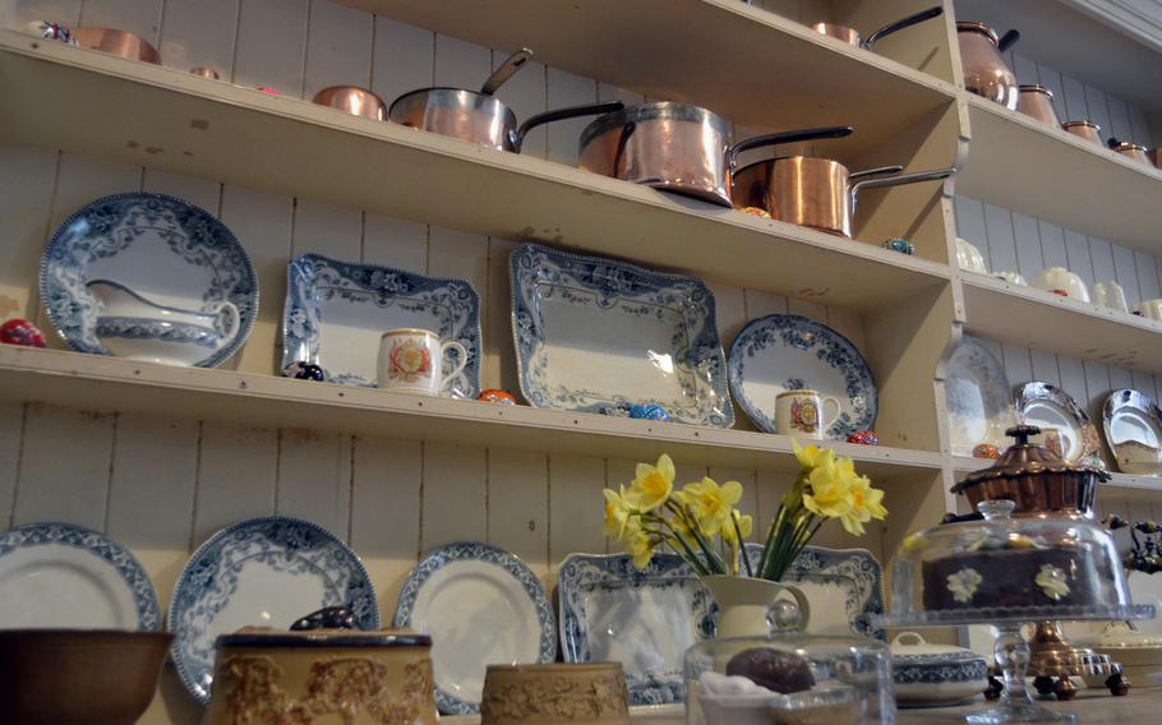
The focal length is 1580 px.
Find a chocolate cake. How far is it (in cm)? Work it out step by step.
Position in the image: (1014, 578)
Edges: (923, 582), (1112, 575)
Apparent size = √((1112 - 923)² + (582 - 575)²) = 189 px
Actual size ≈ 21.2 cm
Depth = focal length × actual size / apparent size = 1580 × 21.2 / 189 = 177.2 cm
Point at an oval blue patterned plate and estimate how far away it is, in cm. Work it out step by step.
Position in the image: (148, 282)
Edges: (41, 259), (256, 305)
Apparent size = √((256 - 41)² + (305 - 259)²) = 220 px
Actual size ≈ 25.2 cm
Depth = focal length × actual size / apparent size = 1580 × 25.2 / 220 = 181.0 cm
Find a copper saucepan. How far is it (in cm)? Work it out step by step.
Position in the image: (676, 148)
Edges: (581, 146), (847, 133)
Apparent size = √((847 - 581)² + (146 - 133)²) = 266 px
Actual size ≈ 33.7 cm
Depth = focal length × actual size / apparent size = 1580 × 33.7 / 266 = 200.2 cm
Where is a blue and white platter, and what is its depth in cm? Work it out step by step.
Position in the image: (614, 338)
Edges: (512, 295), (724, 382)
Apparent size = √((724 - 512)² + (382 - 295)²) = 229 px
Actual size ≈ 30.8 cm
Depth = focal length × actual size / apparent size = 1580 × 30.8 / 229 = 212.5 cm
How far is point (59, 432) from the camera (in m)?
1.758
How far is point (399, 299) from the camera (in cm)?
198.0
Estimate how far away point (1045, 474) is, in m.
2.036
